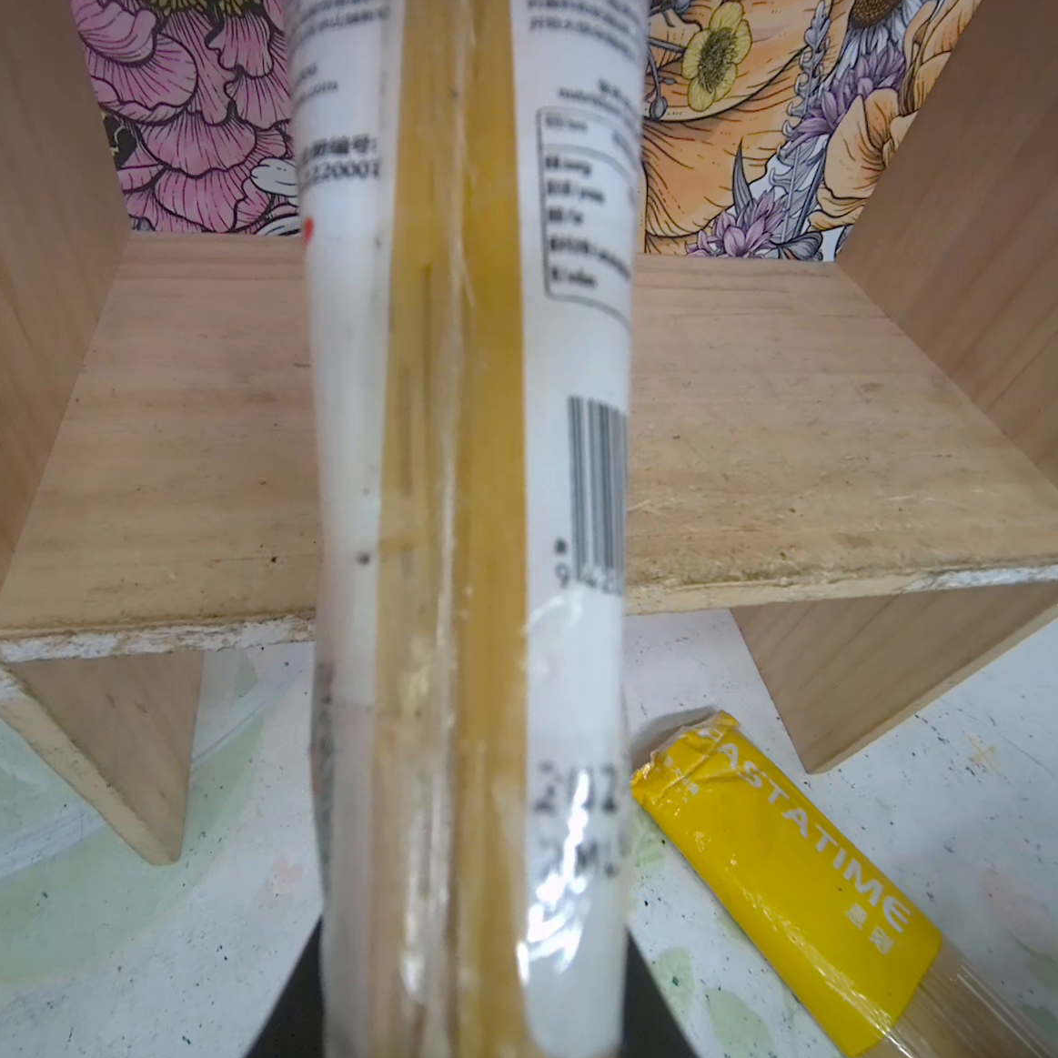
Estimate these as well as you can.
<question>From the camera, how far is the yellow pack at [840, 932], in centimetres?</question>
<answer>30.8 centimetres or so.</answer>
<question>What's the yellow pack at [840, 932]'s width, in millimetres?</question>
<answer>About 73 millimetres across.</answer>
